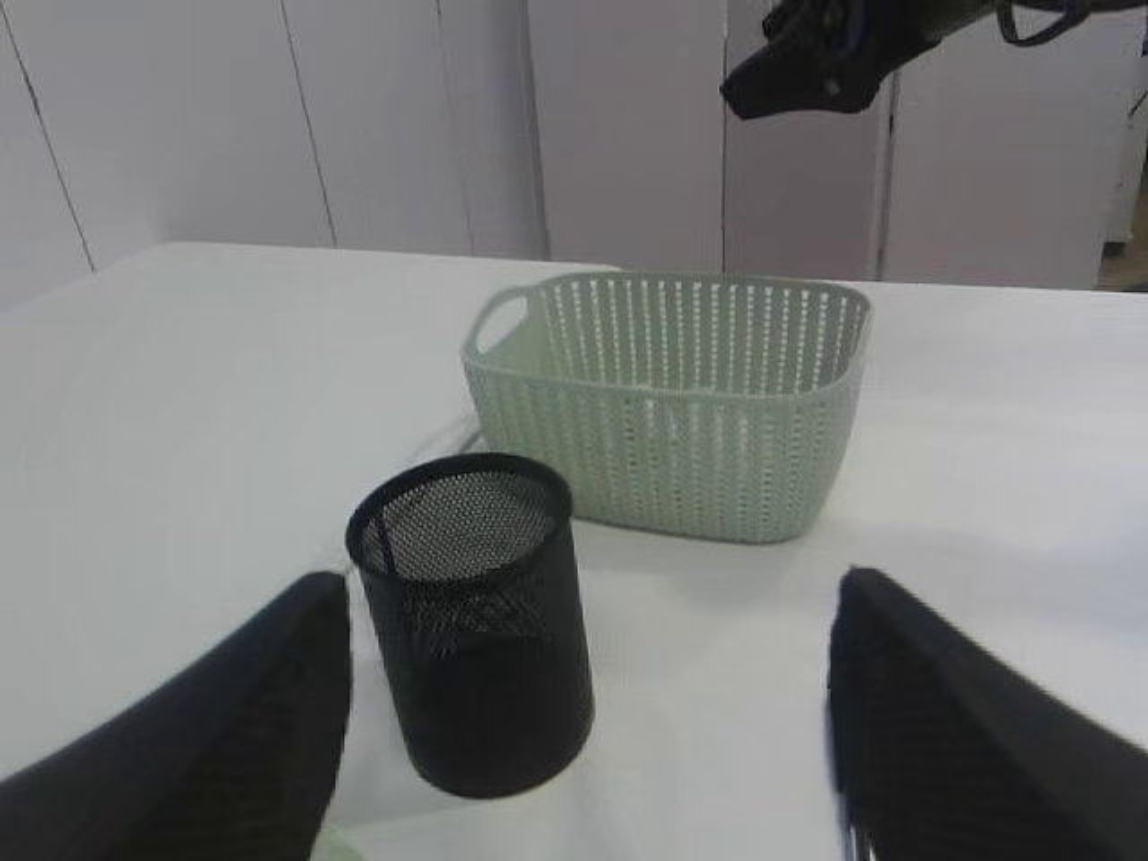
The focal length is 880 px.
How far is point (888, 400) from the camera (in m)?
0.581
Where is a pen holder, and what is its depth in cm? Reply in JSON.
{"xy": [476, 619], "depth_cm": 30.1}
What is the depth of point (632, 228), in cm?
192.9
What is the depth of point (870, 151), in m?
1.644
